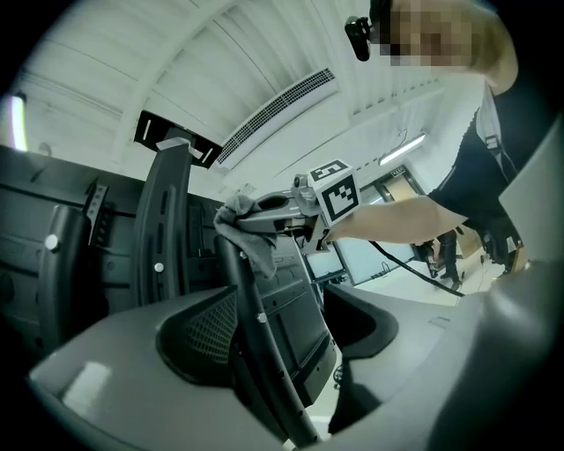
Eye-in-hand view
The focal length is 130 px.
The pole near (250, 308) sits 15.8cm from the camera.
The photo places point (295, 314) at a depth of 39.3cm.
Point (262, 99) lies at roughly 104.2cm from the camera.
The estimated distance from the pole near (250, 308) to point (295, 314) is 31.5cm.
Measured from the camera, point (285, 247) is 39.6cm away.
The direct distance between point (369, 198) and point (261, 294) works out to 384.2cm.
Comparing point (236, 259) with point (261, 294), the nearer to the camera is point (236, 259).
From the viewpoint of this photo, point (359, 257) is 297.8cm away.
